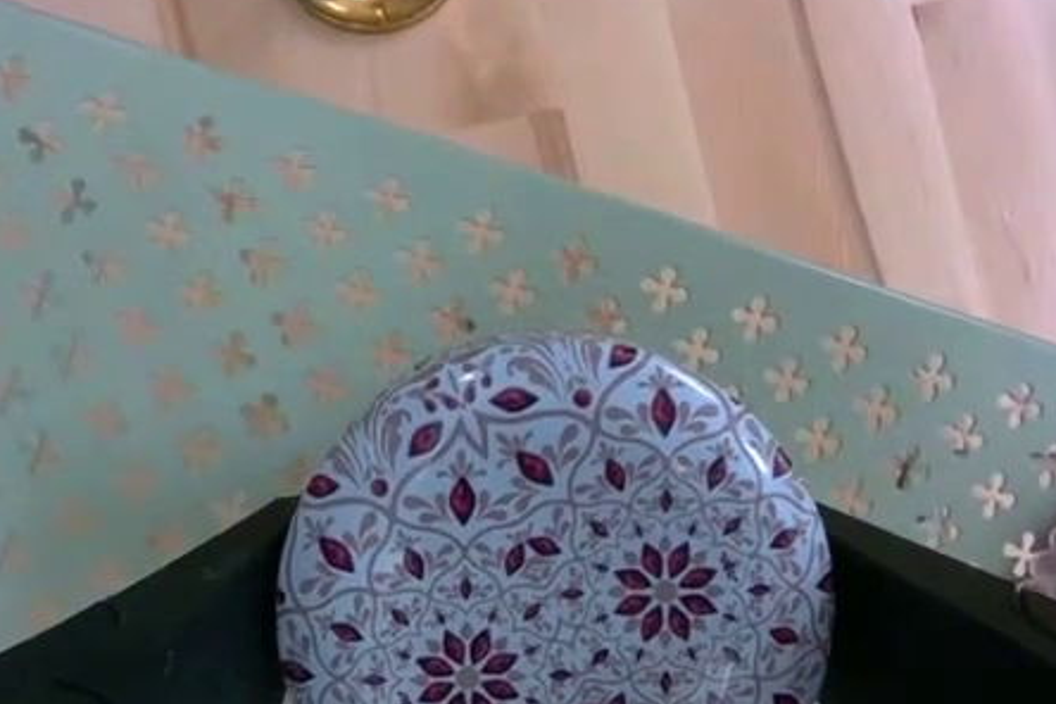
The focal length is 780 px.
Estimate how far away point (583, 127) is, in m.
0.266
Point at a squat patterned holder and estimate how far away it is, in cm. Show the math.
Position in the image: (557, 586)
Edge pixels: (277, 587), (831, 587)
Apparent span = 831 - 277 = 554 px
Actual span ≈ 6.0 cm
Distance = focal length × actual span / apparent span = 780 × 6.0 / 554 = 8.4 cm
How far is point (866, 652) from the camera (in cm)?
8.5
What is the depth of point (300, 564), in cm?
8.4
